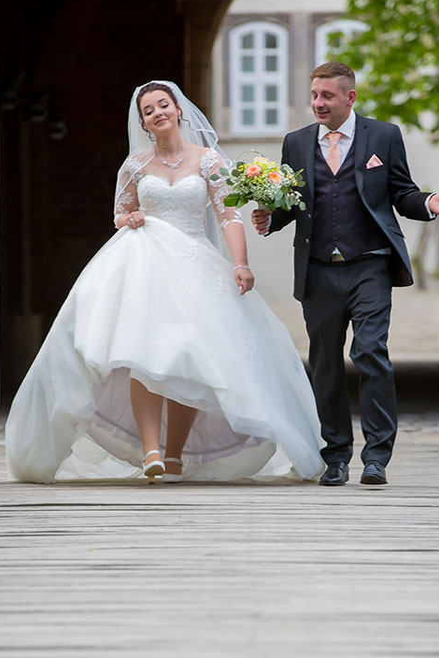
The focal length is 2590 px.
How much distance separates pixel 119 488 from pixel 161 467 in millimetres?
266

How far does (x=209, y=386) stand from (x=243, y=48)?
52.2m

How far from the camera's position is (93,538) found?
27.4 feet

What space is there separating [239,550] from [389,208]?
3.09 m

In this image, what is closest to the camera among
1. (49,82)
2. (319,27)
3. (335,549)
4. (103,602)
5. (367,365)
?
(103,602)

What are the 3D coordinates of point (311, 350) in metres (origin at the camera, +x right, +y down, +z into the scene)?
(0.39, 0.09, 11.07)

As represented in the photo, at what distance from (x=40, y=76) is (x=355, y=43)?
1357cm

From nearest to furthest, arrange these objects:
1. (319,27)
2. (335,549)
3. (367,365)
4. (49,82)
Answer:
(335,549)
(367,365)
(49,82)
(319,27)

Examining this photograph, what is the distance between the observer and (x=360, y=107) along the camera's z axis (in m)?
41.9

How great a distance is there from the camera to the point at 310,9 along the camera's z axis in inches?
2400

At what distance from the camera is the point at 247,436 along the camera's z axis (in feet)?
37.1

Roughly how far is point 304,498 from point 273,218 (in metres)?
1.53

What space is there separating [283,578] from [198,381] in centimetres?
331

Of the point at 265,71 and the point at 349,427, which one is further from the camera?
the point at 265,71

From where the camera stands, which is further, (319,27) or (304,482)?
(319,27)

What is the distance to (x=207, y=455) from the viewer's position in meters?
11.6

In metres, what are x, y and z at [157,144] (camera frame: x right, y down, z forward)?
(-0.27, -0.81, 11.43)

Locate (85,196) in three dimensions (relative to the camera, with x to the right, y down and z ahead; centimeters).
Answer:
(-153, -151, 2956)

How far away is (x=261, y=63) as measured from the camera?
6232cm

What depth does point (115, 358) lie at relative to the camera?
411 inches

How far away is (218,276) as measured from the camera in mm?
11273

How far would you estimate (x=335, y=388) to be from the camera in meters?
11.0

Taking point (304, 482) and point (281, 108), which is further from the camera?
point (281, 108)
